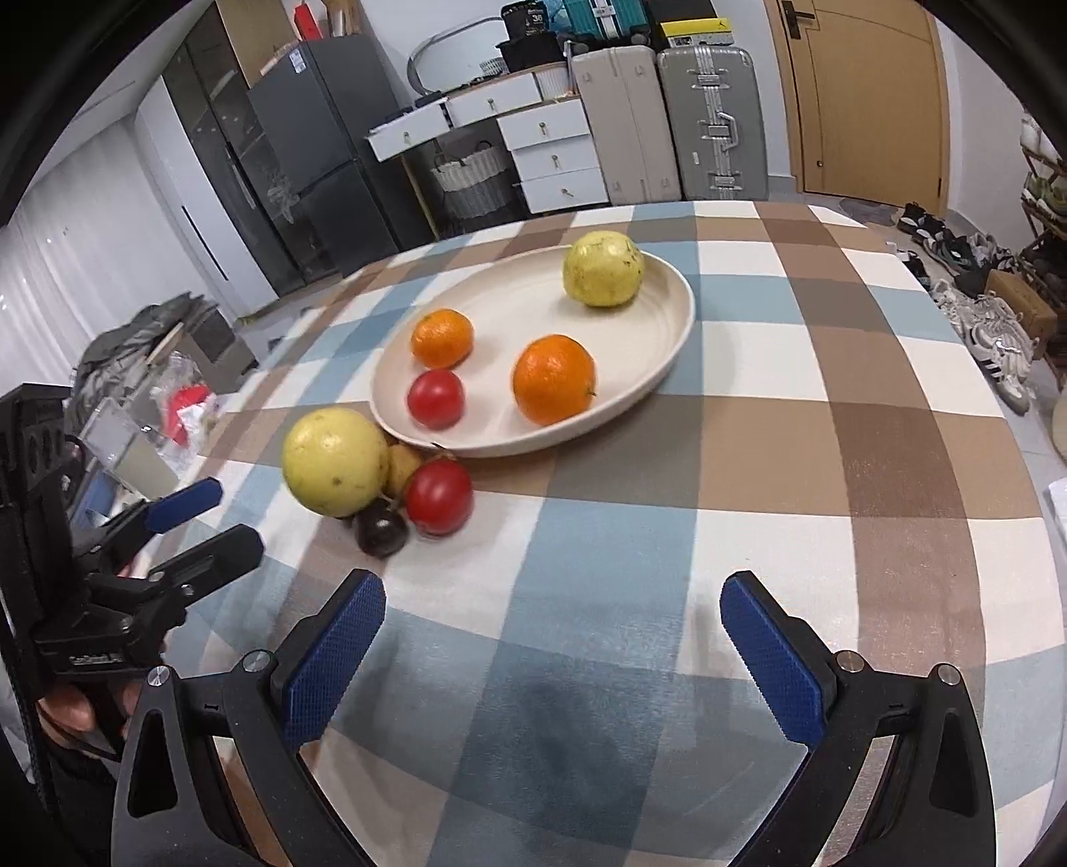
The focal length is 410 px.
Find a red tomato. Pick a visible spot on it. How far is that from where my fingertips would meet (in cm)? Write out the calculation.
Where the fingertips would meet: pixel (556, 574), depth ≈ 12.9 cm
Red tomato: pixel (439, 497), depth ≈ 18.2 cm
Ahead = object depth - fingertip depth = 18.2 - 12.9 = 5.3 cm
Right of the fingertips ≈ -5.3 cm
Down from the fingertips ≈ -2.0 cm
Total distance = √(ahead² + right² + down²) = √(5.3² + (-5.3)² + (-2.0)²) = 7.8 cm
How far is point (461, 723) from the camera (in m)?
0.138
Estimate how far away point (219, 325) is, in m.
1.396
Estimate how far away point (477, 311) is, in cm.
32.1
